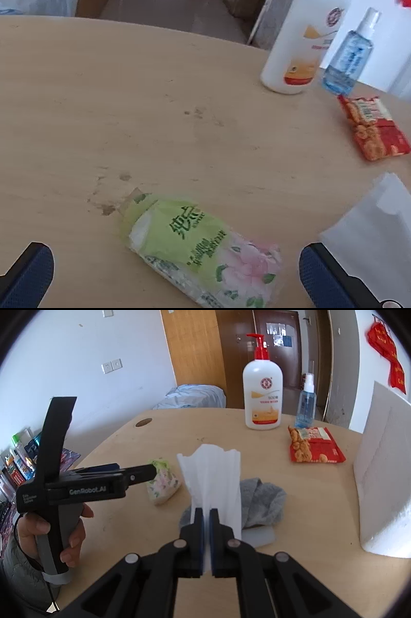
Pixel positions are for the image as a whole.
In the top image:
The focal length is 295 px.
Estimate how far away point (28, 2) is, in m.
0.897
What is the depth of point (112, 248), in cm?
15.0
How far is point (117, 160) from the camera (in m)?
0.192
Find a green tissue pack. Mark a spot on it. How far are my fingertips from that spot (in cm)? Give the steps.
Where the fingertips would meet: pixel (174, 236), depth ≈ 13.1 cm
Green tissue pack: pixel (207, 257), depth ≈ 13.2 cm
Ahead = object depth - fingertip depth = 13.2 - 13.1 = 0.1 cm
Right of the fingertips ≈ 1.5 cm
Down from the fingertips ≈ 1.1 cm
Distance = sqrt(ahead^2 + right^2 + down^2) = sqrt(0.1^2 + 1.5^2 + 1.1^2) = 1.9 cm
